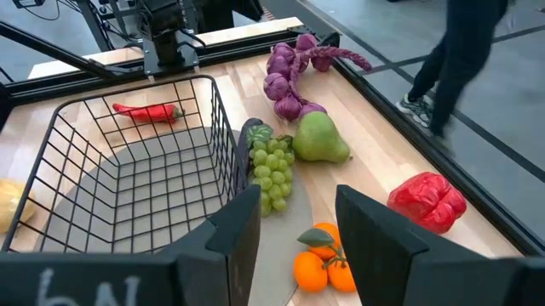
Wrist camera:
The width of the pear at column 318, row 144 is 7.3 cm.
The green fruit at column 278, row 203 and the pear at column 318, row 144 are 11.3 cm apart.
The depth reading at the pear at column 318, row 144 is 41.8 cm.
